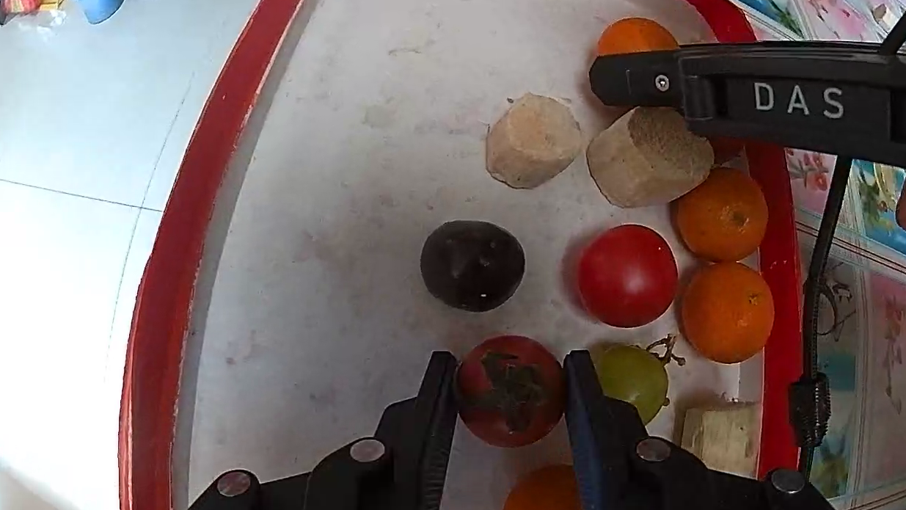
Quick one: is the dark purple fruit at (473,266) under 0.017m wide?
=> No
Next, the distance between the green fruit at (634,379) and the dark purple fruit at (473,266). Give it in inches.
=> 2.2in
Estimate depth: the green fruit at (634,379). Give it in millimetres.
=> 122mm
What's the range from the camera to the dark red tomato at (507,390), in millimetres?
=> 104mm
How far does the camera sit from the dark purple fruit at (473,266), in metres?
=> 0.116m
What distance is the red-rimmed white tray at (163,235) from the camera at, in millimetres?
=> 88mm
